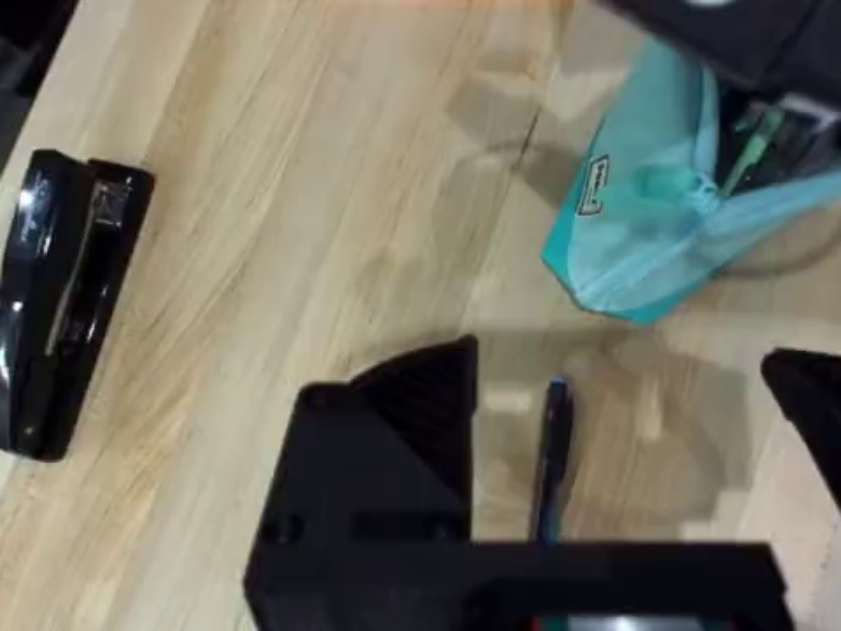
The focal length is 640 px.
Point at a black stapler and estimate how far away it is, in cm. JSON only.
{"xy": [58, 300], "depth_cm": 36.1}
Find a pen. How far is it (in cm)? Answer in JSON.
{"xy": [549, 460], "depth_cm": 35.7}
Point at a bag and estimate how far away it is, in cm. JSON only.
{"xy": [659, 209], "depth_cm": 28.4}
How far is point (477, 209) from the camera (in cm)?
38.4
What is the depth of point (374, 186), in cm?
39.1
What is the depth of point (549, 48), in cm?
39.4
